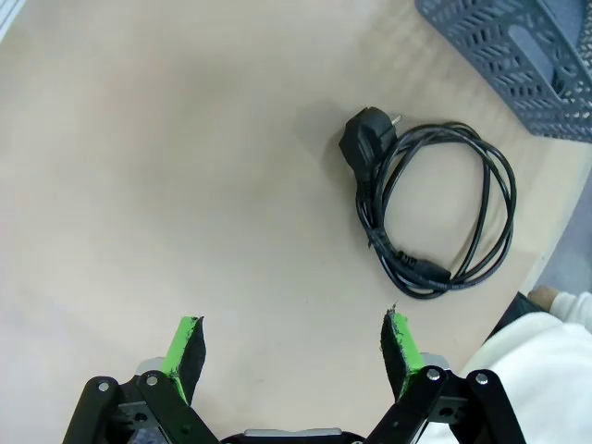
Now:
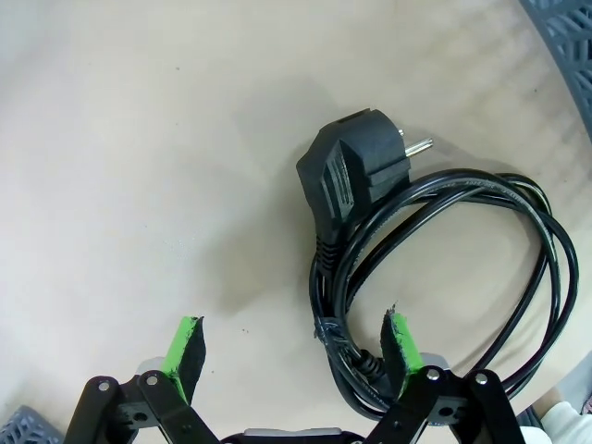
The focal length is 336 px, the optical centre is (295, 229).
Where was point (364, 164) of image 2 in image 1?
[376, 132]
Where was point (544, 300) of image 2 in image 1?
[498, 195]
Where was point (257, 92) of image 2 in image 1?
[302, 111]
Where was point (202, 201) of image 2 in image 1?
[283, 181]
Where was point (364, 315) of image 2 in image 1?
[392, 229]
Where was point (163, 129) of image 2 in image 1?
[250, 144]
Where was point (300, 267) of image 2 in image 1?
[348, 207]
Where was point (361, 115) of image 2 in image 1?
[365, 110]
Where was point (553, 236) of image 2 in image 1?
[487, 152]
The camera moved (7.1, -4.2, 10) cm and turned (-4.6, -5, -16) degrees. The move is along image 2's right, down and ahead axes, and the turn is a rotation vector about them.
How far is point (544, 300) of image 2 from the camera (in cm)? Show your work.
Same point in image 1: (498, 195)
Lens distortion: too large to triangulate
Depth ~ 17.4 cm
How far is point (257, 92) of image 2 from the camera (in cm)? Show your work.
Same point in image 1: (302, 111)
Lens distortion: too large to triangulate
Depth ~ 13.9 cm
